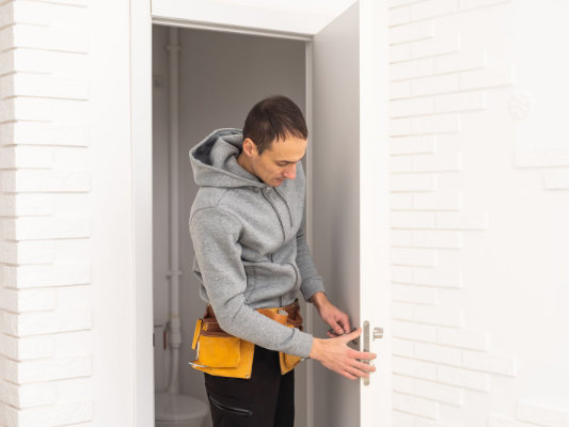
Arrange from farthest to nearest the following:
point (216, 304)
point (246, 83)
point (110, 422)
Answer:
1. point (246, 83)
2. point (110, 422)
3. point (216, 304)

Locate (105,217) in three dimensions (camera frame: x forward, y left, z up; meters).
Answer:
(1.93, 0.55, -0.01)

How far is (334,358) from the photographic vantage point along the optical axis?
1659 millimetres

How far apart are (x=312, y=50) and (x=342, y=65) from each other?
0.37 metres

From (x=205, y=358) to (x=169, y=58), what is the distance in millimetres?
2259

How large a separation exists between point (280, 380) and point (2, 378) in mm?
835

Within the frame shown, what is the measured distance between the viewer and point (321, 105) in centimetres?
212

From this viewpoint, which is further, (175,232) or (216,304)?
(175,232)

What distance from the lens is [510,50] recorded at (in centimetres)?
185

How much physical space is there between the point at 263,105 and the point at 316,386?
1055 mm

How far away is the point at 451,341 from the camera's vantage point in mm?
2001

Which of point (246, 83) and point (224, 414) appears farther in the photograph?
point (246, 83)

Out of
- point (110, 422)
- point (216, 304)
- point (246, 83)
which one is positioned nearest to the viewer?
point (216, 304)

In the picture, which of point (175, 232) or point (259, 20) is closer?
point (259, 20)

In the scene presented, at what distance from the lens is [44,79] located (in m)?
1.84

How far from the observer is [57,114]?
1862mm

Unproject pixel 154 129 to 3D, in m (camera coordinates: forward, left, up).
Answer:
(3.52, 0.73, 0.47)

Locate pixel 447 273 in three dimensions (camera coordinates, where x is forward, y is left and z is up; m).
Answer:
(2.01, -0.53, -0.19)

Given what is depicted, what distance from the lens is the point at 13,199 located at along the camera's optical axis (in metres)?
1.82

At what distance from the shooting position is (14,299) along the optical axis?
1829 millimetres

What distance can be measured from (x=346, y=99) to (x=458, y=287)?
696mm

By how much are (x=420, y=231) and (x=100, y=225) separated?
1.02 metres

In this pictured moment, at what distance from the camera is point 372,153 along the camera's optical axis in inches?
65.7
